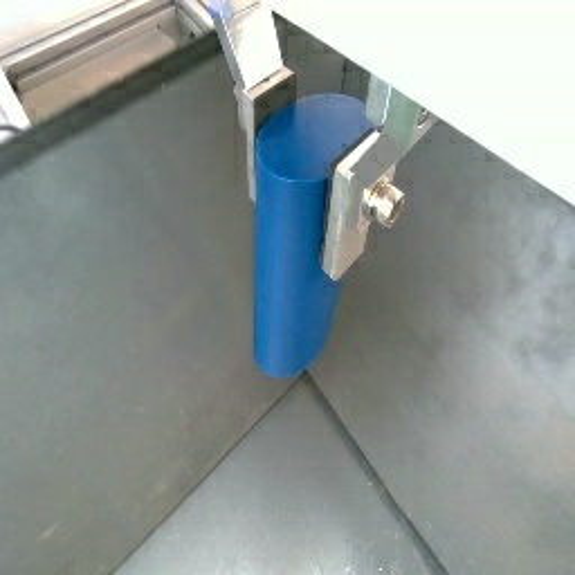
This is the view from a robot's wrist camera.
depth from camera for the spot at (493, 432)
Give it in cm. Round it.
24 centimetres
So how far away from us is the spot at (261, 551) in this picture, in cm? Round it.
27 centimetres
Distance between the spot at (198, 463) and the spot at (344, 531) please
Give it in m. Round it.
0.12 metres
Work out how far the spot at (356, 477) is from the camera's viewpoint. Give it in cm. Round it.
30 centimetres
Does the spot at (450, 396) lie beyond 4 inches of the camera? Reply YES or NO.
YES
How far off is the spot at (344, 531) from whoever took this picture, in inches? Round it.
11 inches
